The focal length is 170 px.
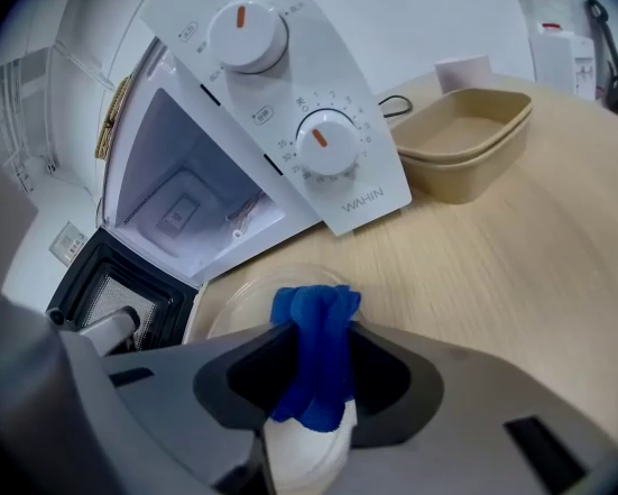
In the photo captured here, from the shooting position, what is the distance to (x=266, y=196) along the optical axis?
322 mm

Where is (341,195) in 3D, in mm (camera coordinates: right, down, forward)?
(26, -42, 132)

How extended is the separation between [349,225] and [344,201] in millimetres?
27

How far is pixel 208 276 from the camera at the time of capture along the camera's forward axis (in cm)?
30.8

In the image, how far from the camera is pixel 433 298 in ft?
0.320

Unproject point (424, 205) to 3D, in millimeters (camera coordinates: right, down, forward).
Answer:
(111, -40, 140)

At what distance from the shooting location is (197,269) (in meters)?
0.304

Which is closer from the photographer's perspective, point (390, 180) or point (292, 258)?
point (390, 180)

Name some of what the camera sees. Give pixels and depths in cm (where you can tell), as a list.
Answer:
- glass plate (239, 293)
- blue cloth (315, 308): 9.2 cm

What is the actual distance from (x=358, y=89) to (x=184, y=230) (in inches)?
17.46

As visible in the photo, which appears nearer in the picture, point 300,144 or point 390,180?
point 300,144

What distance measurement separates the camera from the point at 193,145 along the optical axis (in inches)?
13.44

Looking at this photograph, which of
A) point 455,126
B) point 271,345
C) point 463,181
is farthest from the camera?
point 455,126

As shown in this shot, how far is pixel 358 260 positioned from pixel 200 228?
406mm

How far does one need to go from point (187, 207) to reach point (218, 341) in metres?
0.453

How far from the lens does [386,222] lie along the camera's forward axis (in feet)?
0.520

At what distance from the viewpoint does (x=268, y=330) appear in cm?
8.7

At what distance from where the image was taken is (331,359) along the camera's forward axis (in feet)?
0.290
